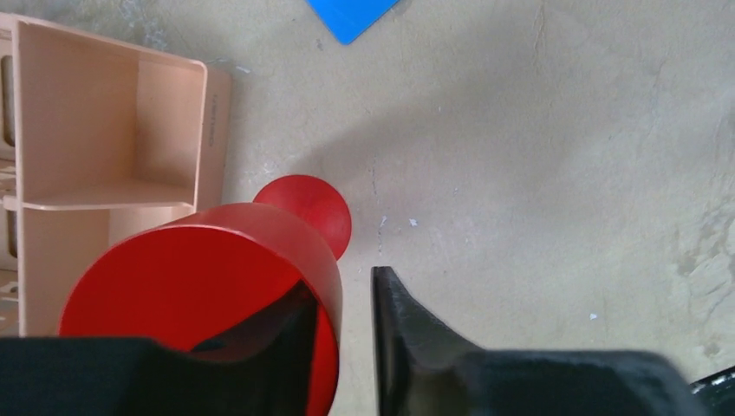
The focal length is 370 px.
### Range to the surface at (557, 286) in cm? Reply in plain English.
Roughly 28.7cm from the viewpoint.

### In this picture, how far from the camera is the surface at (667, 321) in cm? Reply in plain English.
Its depth is about 29.6cm.

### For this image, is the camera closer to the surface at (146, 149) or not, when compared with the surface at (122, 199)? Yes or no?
no

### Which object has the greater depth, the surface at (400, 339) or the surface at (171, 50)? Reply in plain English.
The surface at (171, 50), I'd say.

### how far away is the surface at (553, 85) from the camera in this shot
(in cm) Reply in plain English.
That's 25.4cm.

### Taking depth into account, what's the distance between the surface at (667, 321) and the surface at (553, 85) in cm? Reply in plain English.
roughly 21.3cm

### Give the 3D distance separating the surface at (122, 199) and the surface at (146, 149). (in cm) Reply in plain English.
The distance is about 6.3cm.

